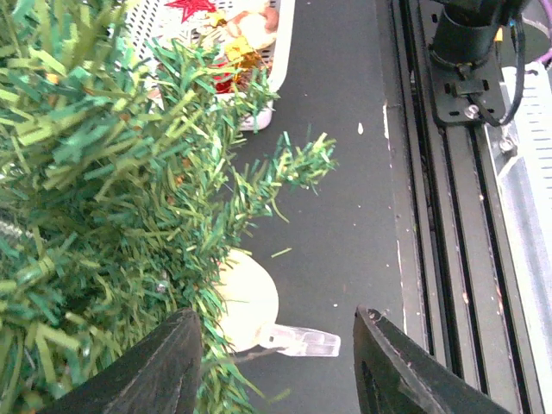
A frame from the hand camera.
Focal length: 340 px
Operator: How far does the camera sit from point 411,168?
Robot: 37 cm.
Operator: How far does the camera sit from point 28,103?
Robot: 7 cm.
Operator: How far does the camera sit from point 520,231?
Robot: 32 cm.
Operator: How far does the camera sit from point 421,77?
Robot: 40 cm.
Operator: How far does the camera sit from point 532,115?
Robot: 36 cm.
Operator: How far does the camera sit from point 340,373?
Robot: 31 cm.
